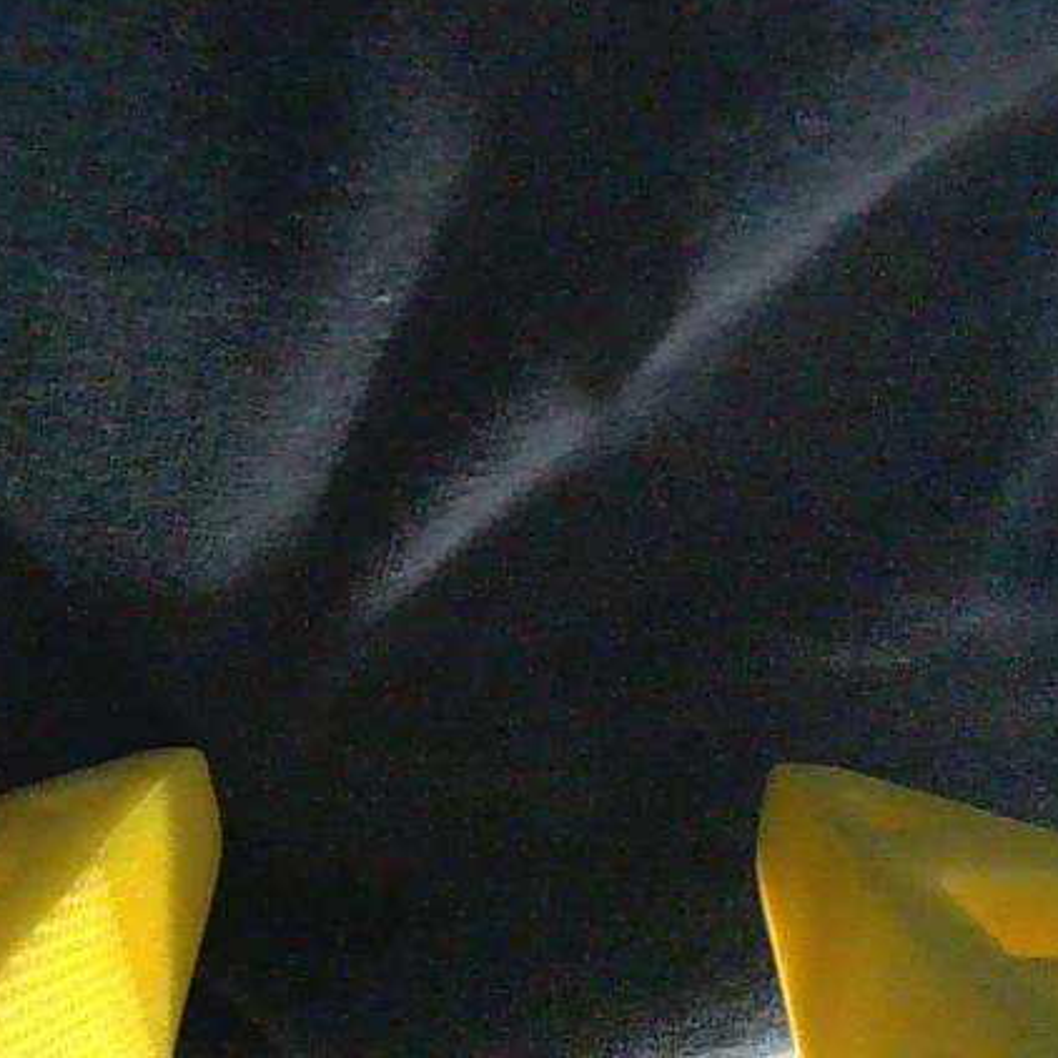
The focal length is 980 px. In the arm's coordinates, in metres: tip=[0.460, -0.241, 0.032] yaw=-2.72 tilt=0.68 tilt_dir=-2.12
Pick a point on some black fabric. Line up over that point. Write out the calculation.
Black fabric: pixel (515, 354)
Where the gripper would land: (409, 761)
Error right in the picture ≈ 0.011 m
Error up in the picture ≈ 0.043 m
Picture right, in the arm's axes = (cos(yaw), sin(yaw)) = (cos(-2.72), sin(-2.72)) = (-0.912, -0.409)
Picture up, in the arm's axes = (-sin(yaw), cos(yaw)) = (0.409, -0.912)
Move = error right × picture right + error up × picture up = 0.011 × (-0.912, -0.409) + 0.043 × (0.409, -0.912) = (0.008, -0.044) m
Goal = tip + move = (0.460, -0.241) + (0.008, -0.044) = (0.468, -0.285) m
Distance to move = √(0.008² + (-0.044)²) = 0.045 m
Already lined up (within 0.02 m)? 0.045 ≥ 0.02, so no
